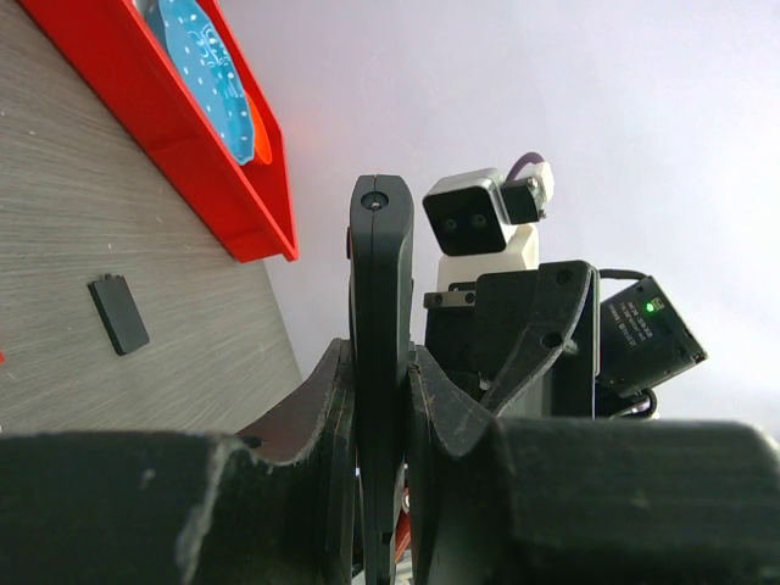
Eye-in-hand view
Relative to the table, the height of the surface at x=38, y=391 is 0 cm.
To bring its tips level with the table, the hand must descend 20 cm.
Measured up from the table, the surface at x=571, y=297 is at 28 cm.
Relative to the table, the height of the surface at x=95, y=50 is 3 cm.
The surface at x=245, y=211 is 6 cm above the table.
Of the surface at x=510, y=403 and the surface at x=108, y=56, the surface at x=108, y=56 is lower.
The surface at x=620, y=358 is 32 cm above the table.
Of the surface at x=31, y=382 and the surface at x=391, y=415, the surface at x=31, y=382 is lower.
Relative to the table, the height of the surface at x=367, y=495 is 19 cm.
